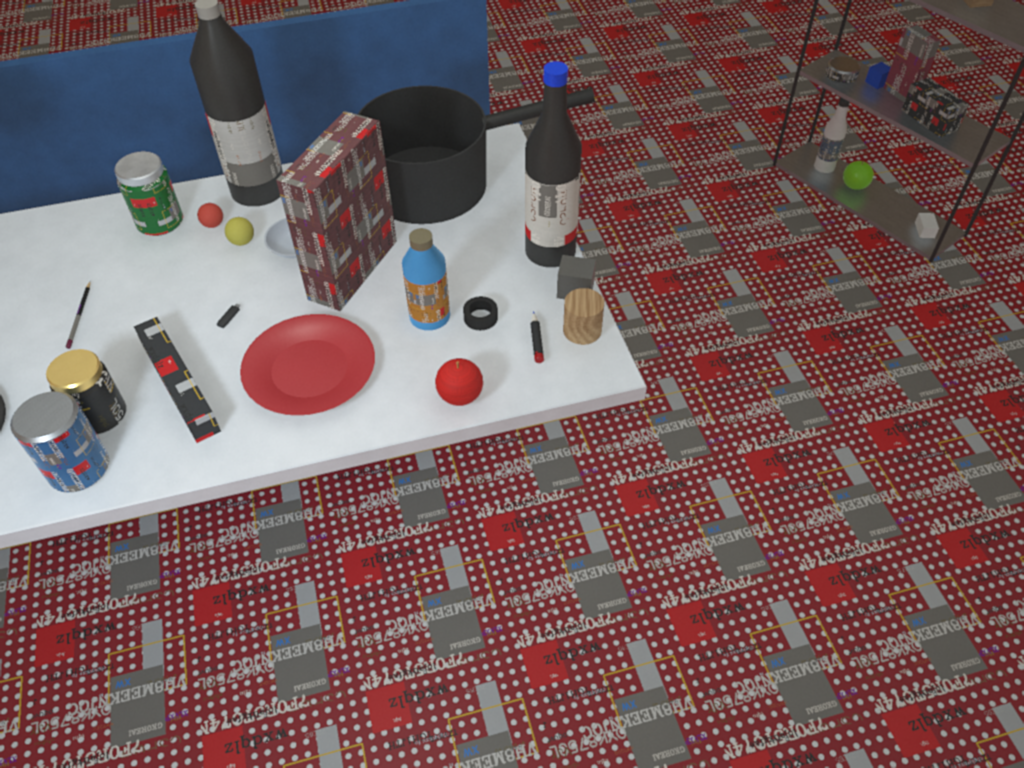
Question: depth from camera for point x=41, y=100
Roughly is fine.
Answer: 157 centimeters

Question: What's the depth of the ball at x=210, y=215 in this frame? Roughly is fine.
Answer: 137 centimeters

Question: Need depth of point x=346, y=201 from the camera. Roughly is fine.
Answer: 120 centimeters

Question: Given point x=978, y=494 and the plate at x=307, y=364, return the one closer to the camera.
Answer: the plate at x=307, y=364

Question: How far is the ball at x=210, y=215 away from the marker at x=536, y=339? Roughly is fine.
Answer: 54 centimeters

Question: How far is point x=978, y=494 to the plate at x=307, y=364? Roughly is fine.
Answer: 155 centimeters

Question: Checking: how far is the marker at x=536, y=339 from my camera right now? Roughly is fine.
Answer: 123 centimeters

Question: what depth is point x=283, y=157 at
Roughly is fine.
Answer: 178 centimeters

